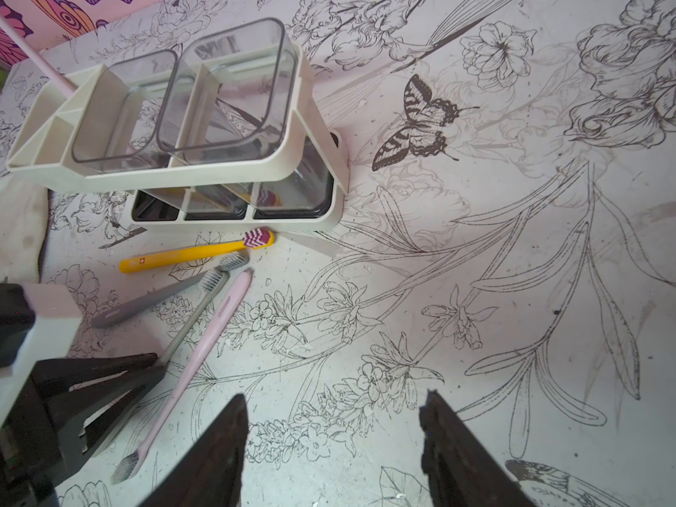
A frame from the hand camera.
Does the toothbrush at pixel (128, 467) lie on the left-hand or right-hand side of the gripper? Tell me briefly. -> The answer is left.
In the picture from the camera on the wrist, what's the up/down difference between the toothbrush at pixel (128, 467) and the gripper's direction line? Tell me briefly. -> A correction of 17.2cm down.
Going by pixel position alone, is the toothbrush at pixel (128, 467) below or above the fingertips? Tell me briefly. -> In the image, the toothbrush at pixel (128, 467) is below the fingertips.
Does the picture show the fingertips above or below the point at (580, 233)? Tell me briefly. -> In the picture, the fingertips are below the point at (580, 233).
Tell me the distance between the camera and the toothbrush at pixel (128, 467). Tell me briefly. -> The toothbrush at pixel (128, 467) sits about 23.8cm away.
